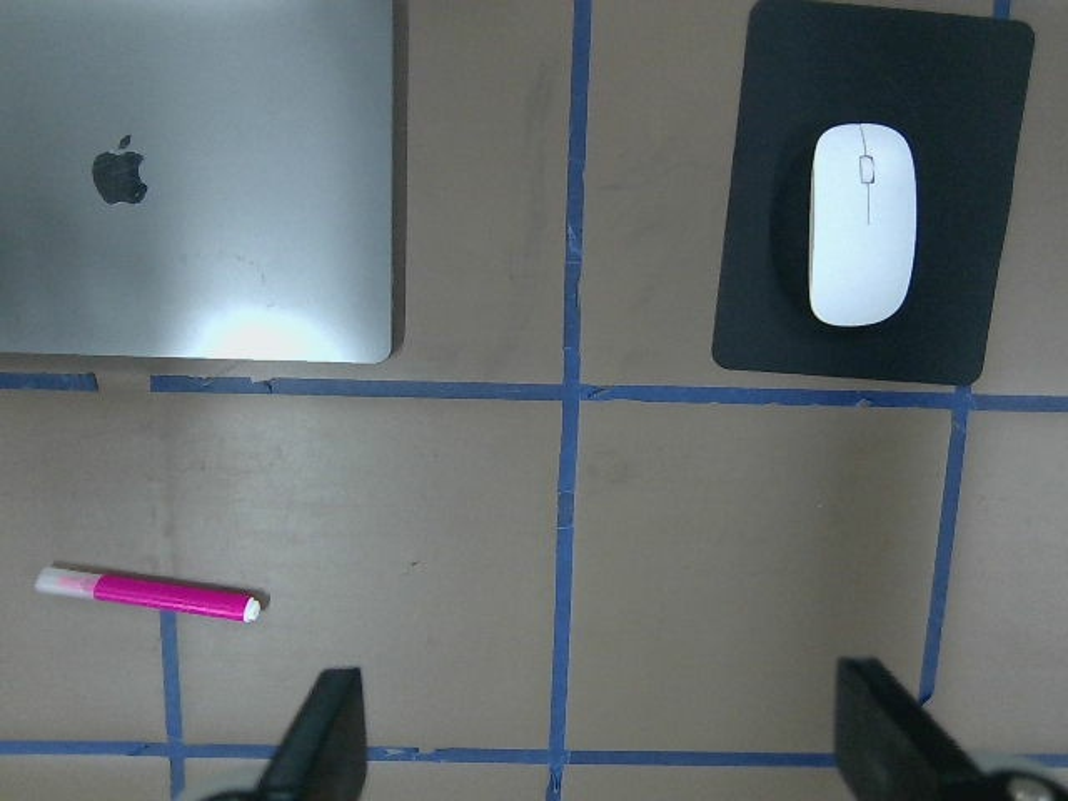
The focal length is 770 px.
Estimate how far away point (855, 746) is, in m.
0.137
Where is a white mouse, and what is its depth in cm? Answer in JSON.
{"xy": [863, 224], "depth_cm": 42.4}
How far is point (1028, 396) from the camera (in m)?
0.470
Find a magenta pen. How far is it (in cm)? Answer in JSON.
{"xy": [149, 589], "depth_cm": 47.1}
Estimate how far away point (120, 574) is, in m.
0.478
